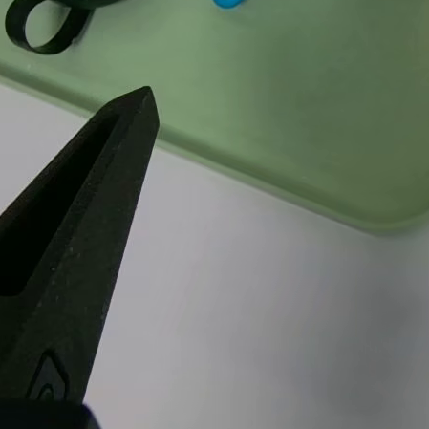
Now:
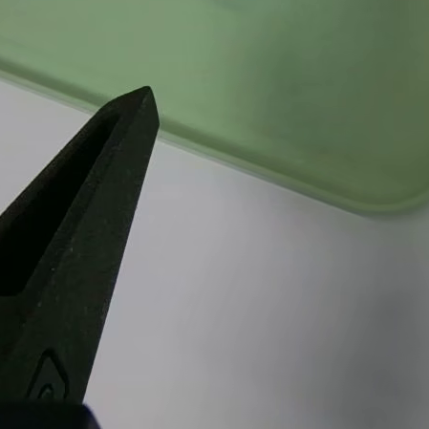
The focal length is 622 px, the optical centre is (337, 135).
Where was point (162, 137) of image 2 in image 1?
[164, 146]
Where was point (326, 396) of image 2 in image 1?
[325, 407]
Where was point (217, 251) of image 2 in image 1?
[220, 263]
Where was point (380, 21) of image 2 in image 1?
[385, 40]
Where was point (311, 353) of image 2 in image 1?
[310, 365]
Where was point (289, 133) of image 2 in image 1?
[293, 148]
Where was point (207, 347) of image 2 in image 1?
[209, 356]
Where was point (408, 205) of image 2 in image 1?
[408, 224]
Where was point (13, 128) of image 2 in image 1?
[18, 135]
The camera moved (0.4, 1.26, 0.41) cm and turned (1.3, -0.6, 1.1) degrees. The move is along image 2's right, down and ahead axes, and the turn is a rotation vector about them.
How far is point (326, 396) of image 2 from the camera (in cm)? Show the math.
In image 1: (325, 407)
Lens distortion: small
Without the rotation = (325, 407) rotated by (-1.3, 0.6, -1.1) degrees = (337, 424)
Shift in y = 424 - 396 = 28 px
Pixels from centre = 424 - 135 = 289 px
Depth = (focal length · move down - pixels from centre · move ahead) / shift = (622 · 1.26 - 289 · 0.41) / 28 = (783.72 - 118.49) / 28 = 665.23 / 28 = 23.8 cm
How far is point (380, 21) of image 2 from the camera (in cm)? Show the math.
In image 1: (385, 40)
Lens distortion: small
Without the rotation = (385, 40) rotated by (-1.3, 0.6, -1.1) degrees = (390, 53)
Shift in y = 53 - 21 = 32 px
Pixels from centre = 53 - 135 = -82 px
Depth = (focal length · move down - pixels from centre · move ahead) / shift = (622 · 1.26 - (-82) · 0.41) / 32 = (783.72 - (-33.62)) / 32 = 817.34 / 32 = 25.5 cm
